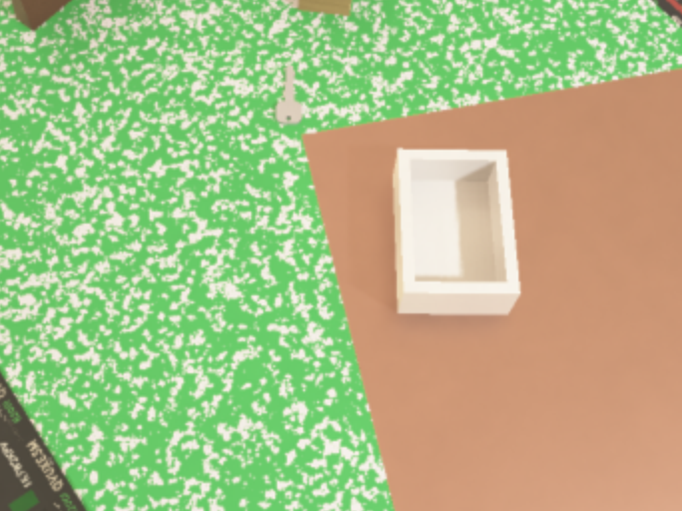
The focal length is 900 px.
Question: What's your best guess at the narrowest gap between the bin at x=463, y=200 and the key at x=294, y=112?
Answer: around 3 in

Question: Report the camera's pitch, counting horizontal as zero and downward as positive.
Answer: around 65 deg

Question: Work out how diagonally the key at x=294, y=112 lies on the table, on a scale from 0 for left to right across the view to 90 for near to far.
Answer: around 89 deg

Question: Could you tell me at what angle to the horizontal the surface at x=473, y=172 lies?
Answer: around 88 deg

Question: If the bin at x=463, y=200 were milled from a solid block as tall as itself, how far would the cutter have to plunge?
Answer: around 1 in

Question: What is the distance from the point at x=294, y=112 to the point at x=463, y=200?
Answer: around 6 in

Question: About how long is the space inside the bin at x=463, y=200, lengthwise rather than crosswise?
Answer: around 4 in

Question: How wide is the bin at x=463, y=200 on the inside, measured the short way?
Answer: around 2 in

